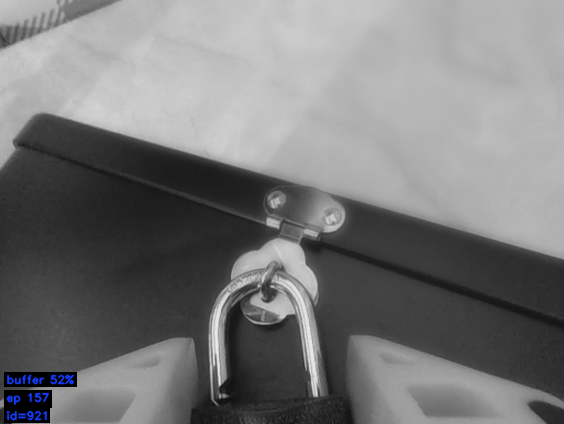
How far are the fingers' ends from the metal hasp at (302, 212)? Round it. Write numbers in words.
four centimetres
